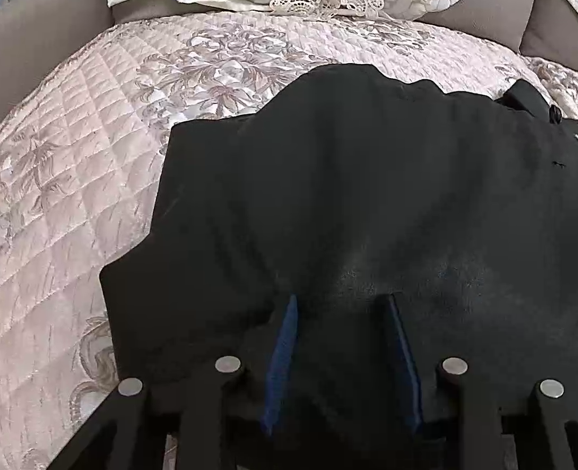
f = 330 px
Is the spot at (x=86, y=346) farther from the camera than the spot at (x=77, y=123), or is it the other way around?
spot at (x=77, y=123)

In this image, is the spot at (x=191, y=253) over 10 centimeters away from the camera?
yes

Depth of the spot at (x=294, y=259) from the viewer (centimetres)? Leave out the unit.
12.6

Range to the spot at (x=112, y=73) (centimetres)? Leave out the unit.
27.6

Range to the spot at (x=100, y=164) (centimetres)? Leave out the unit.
19.0

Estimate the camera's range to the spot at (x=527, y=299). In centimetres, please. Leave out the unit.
10.8

